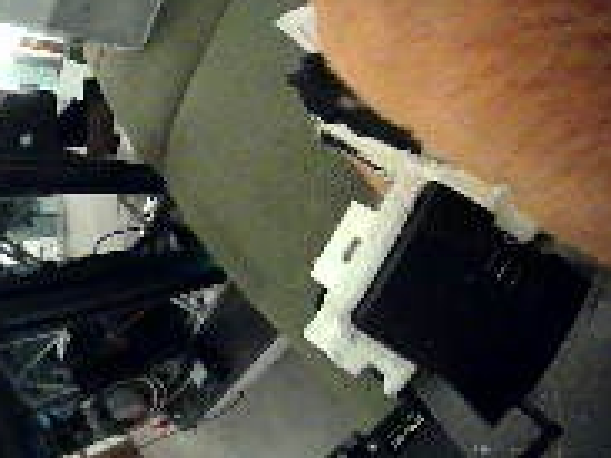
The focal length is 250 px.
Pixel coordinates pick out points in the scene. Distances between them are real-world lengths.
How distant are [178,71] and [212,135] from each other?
124mm

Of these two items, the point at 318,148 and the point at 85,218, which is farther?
the point at 85,218

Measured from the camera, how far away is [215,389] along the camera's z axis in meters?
0.47

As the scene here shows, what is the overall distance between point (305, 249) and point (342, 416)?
31.69 inches

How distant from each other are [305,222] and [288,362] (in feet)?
2.52

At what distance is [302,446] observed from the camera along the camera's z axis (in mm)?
797

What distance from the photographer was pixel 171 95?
269 mm

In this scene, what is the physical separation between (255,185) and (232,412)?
48.49 inches

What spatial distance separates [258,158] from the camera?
0.667ft

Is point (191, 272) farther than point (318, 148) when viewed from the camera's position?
Yes

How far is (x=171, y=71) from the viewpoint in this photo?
265mm

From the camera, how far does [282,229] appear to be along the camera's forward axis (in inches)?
7.81

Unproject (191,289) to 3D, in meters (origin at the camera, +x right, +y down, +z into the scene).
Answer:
(-0.152, 0.081, 0.313)

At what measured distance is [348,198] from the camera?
0.550ft

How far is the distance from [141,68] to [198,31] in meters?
0.15

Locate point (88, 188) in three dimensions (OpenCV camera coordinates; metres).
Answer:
(-0.366, -0.066, 0.333)

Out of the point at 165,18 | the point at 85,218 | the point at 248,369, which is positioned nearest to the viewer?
the point at 165,18

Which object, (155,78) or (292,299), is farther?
(155,78)

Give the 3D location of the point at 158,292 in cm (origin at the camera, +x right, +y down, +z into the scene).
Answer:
(-17.5, 7.7, 26.7)

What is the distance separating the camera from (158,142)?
299mm

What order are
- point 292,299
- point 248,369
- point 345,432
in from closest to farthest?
1. point 292,299
2. point 248,369
3. point 345,432

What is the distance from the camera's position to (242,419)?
37.61 inches

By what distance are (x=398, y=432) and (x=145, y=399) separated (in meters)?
0.55
